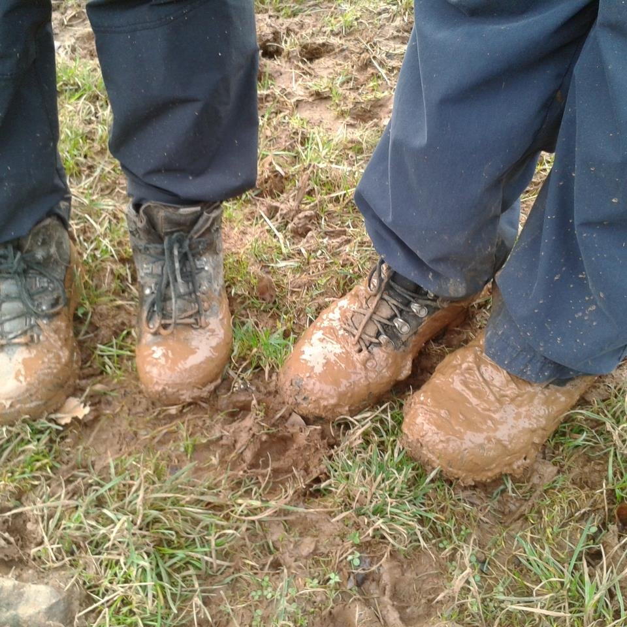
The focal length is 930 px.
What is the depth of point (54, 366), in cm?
101.3
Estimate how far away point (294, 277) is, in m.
1.16
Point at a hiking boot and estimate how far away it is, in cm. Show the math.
Pixel: (179, 300)
Edges: (174, 206), (185, 400)
Size in the image = √((185 − 174)² + (400 − 206)²) = 194 px
Physical size ≈ 22.0 cm
Depth = focal length × physical size ÷ size in the image = 930 × 22.0 ÷ 194 = 105.5 cm
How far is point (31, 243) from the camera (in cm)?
104.3
